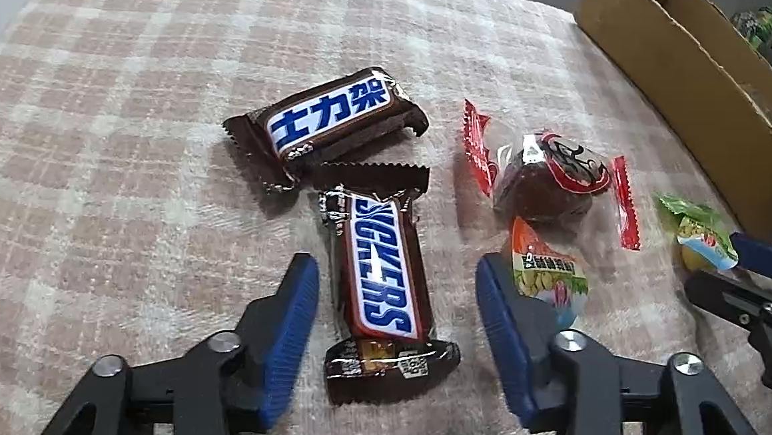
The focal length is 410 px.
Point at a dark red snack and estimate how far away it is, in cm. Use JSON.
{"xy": [311, 127], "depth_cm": 14.6}
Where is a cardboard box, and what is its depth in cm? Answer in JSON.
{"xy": [644, 7], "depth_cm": 22.8}
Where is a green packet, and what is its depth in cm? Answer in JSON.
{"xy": [703, 233], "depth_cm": 16.5}
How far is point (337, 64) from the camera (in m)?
0.19
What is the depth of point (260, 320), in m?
0.09
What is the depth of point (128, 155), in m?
0.14
